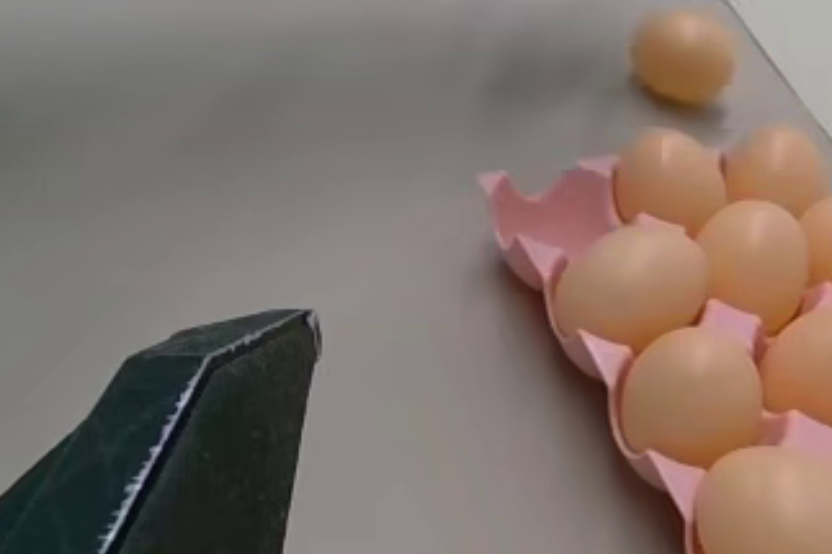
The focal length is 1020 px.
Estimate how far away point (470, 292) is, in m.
0.351
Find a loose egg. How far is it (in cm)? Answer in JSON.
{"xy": [683, 55], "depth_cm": 45.5}
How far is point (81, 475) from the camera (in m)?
0.064
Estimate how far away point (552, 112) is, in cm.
44.2
